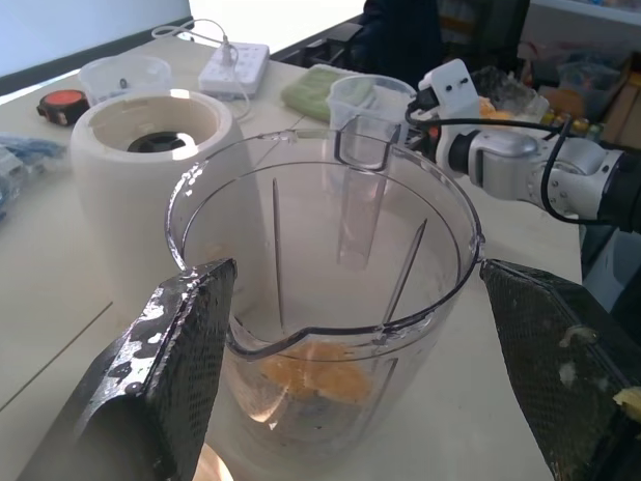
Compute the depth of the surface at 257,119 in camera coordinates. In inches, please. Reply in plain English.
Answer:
Along the camera's viewing axis, the surface at 257,119 is 24.2 inches out.
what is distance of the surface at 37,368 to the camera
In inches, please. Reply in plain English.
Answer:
The z-distance from the camera to the surface at 37,368 is 11.9 inches.
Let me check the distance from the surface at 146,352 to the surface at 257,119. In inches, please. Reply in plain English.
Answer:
The surface at 257,119 lies at a distance from the surface at 146,352 of about 23.4 inches.
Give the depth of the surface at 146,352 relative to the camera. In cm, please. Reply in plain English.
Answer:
The depth of the surface at 146,352 is 6.1 centimeters.
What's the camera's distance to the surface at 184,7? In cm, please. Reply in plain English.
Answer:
In this image, the depth of the surface at 184,7 is roughly 99.5 centimeters.
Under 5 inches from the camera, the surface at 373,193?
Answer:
No
